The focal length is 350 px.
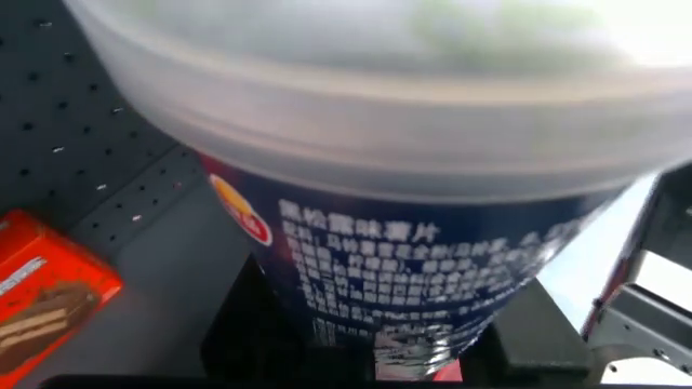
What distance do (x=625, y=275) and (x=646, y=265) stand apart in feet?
0.073

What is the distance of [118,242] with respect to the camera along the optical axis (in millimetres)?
332

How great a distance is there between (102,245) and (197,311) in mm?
112

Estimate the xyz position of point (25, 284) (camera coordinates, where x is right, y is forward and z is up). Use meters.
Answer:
(-0.217, 0.238, -0.058)

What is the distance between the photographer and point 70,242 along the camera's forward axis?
0.284 metres

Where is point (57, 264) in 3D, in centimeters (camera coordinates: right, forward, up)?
(-20.7, 25.1, -4.6)

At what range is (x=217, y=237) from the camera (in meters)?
0.338

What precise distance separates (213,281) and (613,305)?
0.426 meters

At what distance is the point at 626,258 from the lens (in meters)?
0.417

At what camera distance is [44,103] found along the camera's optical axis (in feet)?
0.781

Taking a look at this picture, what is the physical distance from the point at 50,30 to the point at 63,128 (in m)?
0.066

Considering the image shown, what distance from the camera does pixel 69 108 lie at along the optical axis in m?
0.252

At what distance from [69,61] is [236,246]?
0.617 feet

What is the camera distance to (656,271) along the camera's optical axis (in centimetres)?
38.6

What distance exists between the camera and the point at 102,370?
27.6 cm

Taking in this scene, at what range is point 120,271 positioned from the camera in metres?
0.327

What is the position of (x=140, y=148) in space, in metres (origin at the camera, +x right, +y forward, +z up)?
(-0.181, 0.310, 0.045)

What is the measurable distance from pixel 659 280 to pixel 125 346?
1.736 ft
